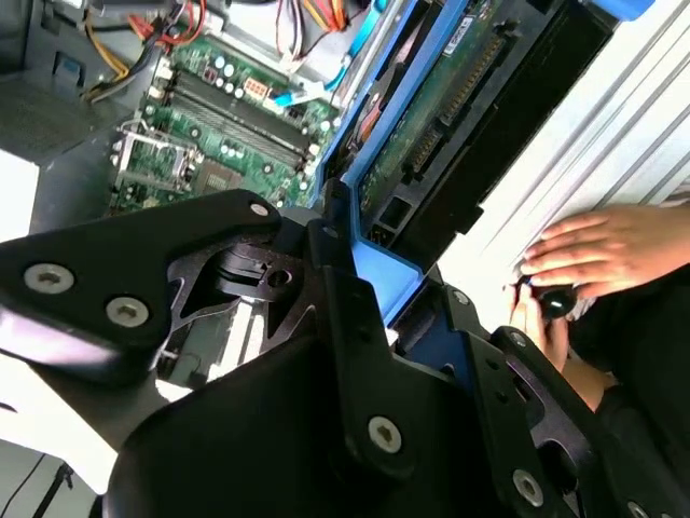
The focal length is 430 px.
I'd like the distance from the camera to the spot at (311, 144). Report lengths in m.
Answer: I'd say 0.400 m.
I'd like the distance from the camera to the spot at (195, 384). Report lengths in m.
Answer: I'd say 0.372 m.
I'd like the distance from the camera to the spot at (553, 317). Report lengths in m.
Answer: I'd say 0.476 m.
